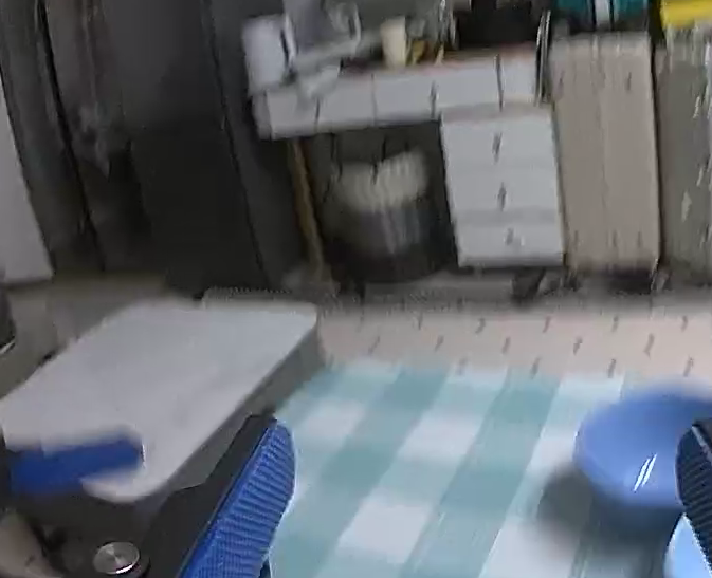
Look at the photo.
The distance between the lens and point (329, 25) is 238.8 cm.
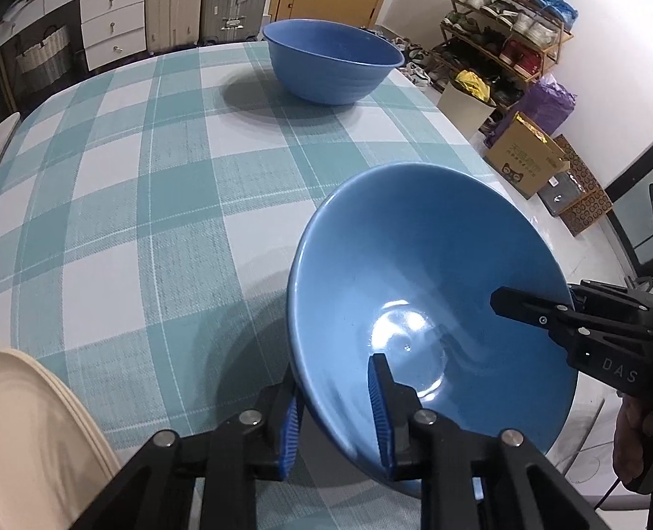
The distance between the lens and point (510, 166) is 111.0 cm.
